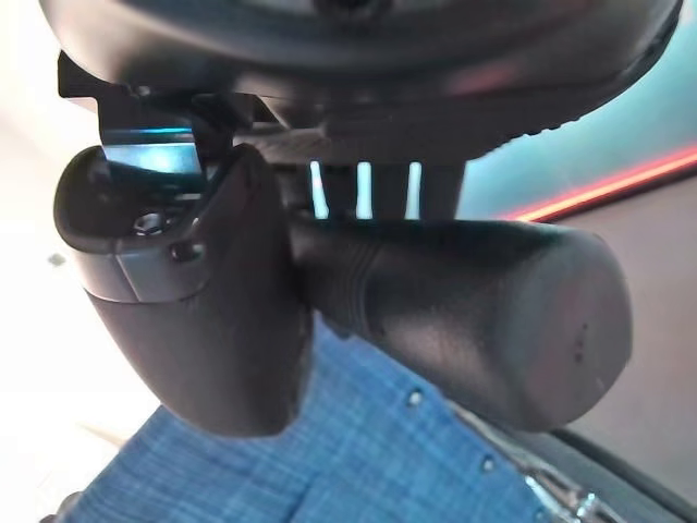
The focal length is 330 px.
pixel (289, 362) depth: 89 mm
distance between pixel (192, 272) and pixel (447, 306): 48 mm
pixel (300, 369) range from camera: 93 mm
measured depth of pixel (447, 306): 63 mm
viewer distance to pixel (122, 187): 62 mm
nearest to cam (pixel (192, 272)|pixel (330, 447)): pixel (192, 272)
